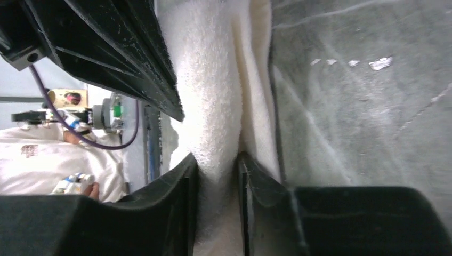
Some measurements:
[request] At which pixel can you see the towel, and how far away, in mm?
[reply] (213, 80), 120 mm
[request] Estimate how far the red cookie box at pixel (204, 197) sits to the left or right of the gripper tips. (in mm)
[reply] Not in this picture
